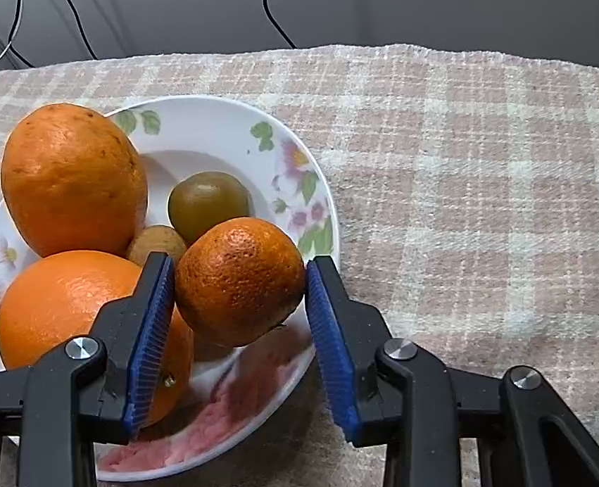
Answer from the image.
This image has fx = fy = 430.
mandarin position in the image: (239, 279)
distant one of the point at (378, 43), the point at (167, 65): point at (378, 43)
